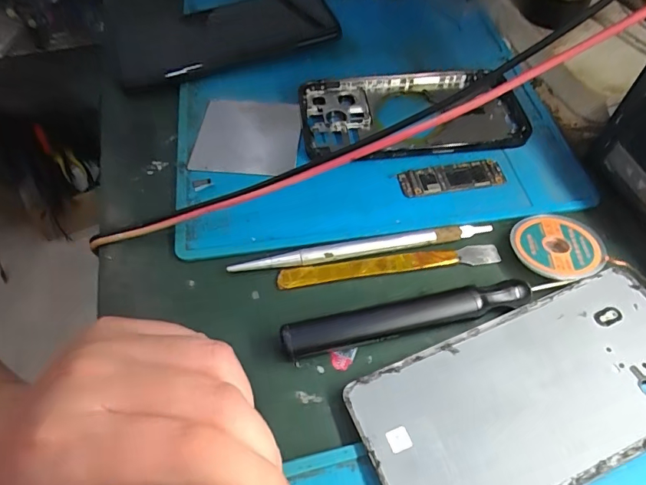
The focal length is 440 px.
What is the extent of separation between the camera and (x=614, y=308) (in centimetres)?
21.7

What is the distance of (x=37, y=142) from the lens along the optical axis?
1.167 metres

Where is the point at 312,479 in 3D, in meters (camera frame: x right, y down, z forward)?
(-0.004, 0.097, 0.182)

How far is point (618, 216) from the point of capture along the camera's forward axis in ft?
0.838

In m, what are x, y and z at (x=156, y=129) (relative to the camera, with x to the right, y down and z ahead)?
(-0.111, -0.076, 0.297)

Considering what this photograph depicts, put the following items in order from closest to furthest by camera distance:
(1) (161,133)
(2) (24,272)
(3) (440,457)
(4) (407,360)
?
(3) (440,457), (4) (407,360), (1) (161,133), (2) (24,272)

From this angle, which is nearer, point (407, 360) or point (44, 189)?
point (407, 360)

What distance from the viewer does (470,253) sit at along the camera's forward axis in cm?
24.3

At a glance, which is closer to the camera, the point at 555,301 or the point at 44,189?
the point at 555,301

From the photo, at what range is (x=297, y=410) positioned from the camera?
0.654ft

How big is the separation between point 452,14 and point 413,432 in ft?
1.069

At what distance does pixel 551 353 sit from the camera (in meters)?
0.206

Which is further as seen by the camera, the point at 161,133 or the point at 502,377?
the point at 161,133

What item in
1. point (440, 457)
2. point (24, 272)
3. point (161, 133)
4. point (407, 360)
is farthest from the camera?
point (24, 272)

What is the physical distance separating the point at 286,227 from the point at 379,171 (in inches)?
2.76

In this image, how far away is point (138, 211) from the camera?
256 millimetres

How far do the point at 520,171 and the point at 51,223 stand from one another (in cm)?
116.5

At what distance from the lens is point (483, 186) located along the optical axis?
10.44 inches

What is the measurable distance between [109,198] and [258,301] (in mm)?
110

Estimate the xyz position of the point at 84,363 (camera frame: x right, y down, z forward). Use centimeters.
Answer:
(-8.4, 4.2, 15.6)

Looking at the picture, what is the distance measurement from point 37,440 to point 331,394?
11.4cm

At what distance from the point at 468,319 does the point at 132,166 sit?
21.7 centimetres

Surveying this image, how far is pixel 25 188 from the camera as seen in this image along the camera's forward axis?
113.1cm
